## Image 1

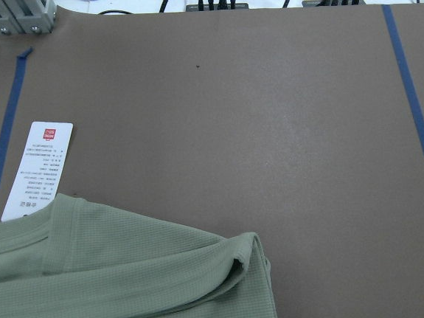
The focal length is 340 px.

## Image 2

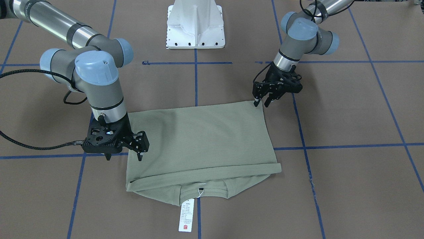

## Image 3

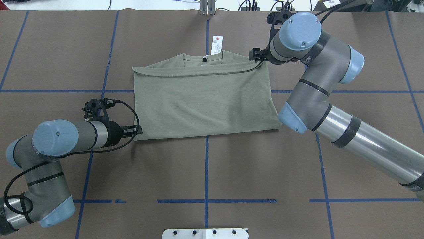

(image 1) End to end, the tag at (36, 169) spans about 3.6 inches.
